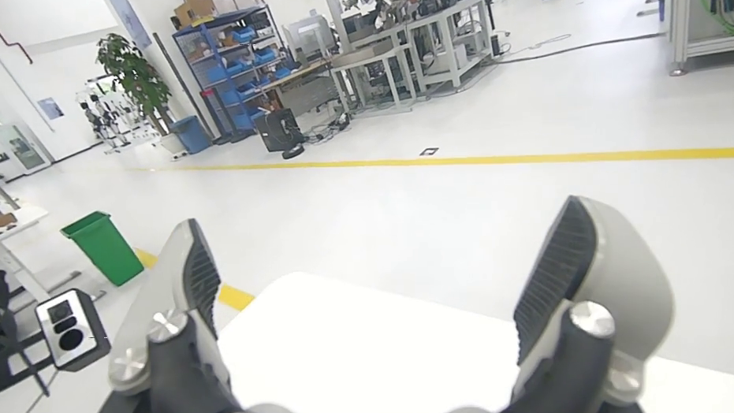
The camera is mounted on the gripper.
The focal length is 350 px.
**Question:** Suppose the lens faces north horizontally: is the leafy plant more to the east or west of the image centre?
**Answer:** West

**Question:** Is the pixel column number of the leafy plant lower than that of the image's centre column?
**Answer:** Yes

